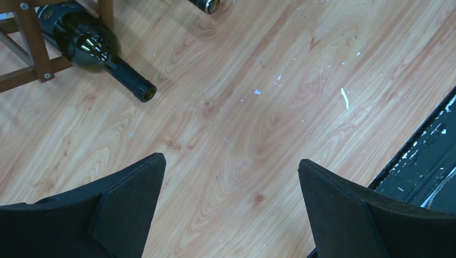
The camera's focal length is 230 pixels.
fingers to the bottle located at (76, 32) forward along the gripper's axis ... 21.6 cm
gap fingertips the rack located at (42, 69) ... 33.9 cm
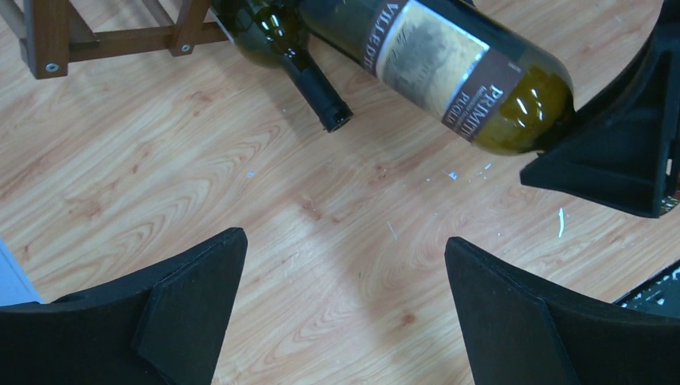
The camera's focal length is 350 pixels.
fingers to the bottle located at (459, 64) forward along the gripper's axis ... 12.1 cm
